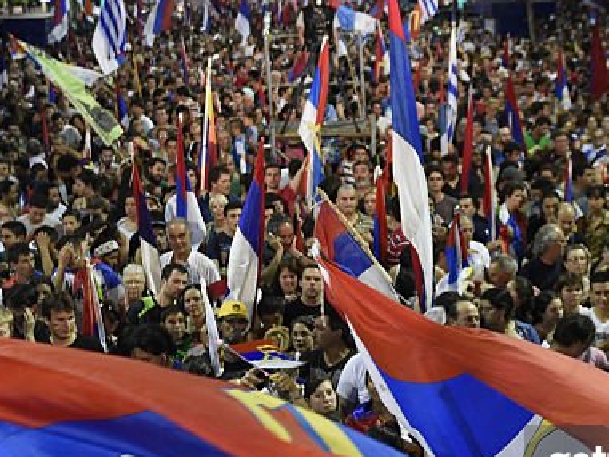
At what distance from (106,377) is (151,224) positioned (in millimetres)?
7083

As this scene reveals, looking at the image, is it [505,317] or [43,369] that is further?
[505,317]

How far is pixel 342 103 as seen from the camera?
24829mm

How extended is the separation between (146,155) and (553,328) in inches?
360

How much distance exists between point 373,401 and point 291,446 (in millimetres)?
3866

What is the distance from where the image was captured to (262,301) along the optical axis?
971cm

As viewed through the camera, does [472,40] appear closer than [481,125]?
No

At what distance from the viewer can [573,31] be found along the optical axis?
39304mm

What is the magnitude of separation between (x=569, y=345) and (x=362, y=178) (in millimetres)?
6862

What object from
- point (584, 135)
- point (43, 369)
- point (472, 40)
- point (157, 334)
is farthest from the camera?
point (472, 40)

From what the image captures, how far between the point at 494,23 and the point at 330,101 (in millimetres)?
20051

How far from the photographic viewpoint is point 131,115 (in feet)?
67.7

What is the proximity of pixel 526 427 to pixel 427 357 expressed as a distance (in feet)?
1.63

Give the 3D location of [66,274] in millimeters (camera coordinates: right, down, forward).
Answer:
(-1908, 371, 10634)

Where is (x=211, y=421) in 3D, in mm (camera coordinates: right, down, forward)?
(-269, 560, 3801)

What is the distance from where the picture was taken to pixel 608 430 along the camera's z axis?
484cm

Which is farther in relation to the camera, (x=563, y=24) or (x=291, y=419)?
(x=563, y=24)

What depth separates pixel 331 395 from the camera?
7.17 metres

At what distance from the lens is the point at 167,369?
392cm

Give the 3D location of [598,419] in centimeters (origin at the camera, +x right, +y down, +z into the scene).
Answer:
(110, 72, 485)

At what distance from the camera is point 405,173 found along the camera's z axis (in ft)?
28.9

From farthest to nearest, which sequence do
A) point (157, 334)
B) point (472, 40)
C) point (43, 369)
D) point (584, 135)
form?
point (472, 40) > point (584, 135) > point (157, 334) > point (43, 369)

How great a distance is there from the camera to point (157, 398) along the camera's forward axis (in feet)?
12.4
